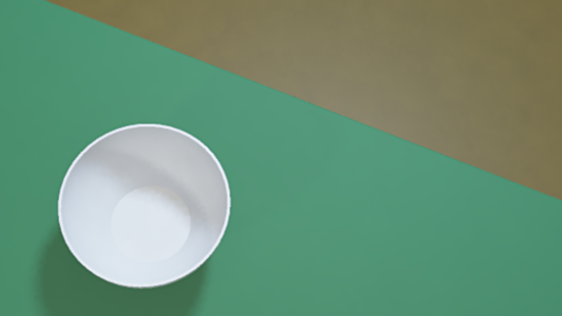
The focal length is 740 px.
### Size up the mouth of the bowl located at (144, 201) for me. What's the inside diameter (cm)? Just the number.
13

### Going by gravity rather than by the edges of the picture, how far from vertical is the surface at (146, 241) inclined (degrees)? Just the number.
90

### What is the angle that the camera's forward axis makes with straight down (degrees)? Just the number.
23

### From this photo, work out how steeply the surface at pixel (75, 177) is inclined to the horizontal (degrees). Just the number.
77

